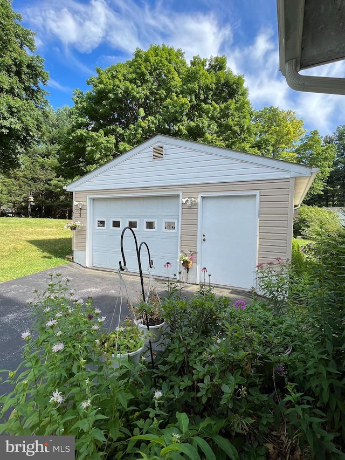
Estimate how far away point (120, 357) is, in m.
1.368
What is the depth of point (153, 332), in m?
1.769
